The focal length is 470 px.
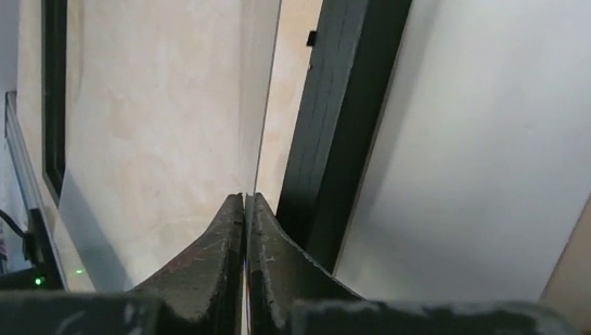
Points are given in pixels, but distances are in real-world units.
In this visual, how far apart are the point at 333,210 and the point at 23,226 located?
57.4 centimetres

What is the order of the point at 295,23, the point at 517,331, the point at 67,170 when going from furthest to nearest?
the point at 67,170 > the point at 295,23 > the point at 517,331

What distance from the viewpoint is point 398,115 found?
0.395 ft

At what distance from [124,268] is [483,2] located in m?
0.277

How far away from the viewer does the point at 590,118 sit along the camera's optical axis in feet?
0.288

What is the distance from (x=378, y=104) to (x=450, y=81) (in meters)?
0.019

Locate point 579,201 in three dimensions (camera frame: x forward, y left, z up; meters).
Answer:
(0.091, -0.053, -0.006)

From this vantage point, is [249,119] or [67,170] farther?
[67,170]

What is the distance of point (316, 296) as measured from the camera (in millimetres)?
77

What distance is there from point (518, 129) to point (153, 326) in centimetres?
8.7

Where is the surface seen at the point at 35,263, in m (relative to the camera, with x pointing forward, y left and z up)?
(0.489, 0.280, -0.104)

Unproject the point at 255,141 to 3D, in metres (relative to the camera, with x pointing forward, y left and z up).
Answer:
(0.171, 0.015, 0.010)

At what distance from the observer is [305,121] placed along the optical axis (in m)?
0.125

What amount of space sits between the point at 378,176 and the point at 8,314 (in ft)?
0.346

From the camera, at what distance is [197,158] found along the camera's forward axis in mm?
208

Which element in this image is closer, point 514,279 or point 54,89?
point 514,279

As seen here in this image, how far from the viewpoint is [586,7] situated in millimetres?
86

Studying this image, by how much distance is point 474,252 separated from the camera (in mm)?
109

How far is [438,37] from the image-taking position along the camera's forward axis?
10.8cm

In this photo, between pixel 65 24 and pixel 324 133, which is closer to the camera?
pixel 324 133

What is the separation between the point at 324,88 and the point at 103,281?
299 mm

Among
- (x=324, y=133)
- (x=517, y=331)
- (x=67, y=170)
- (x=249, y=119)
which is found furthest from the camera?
(x=67, y=170)

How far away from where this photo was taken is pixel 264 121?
0.165 meters
